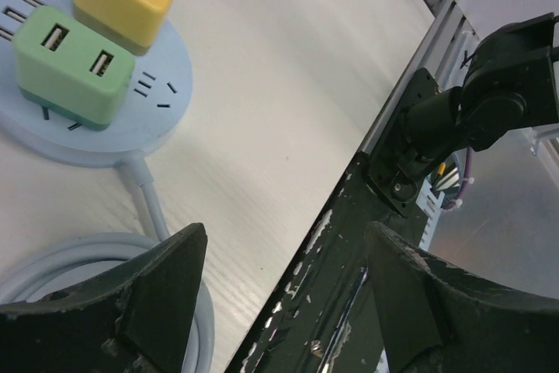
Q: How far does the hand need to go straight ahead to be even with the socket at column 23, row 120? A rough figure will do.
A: Estimated 5 cm.
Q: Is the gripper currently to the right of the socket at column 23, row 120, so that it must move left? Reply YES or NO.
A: YES
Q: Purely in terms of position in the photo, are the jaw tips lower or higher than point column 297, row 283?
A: The jaw tips are higher in the photo.
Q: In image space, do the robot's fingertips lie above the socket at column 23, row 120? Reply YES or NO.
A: NO.
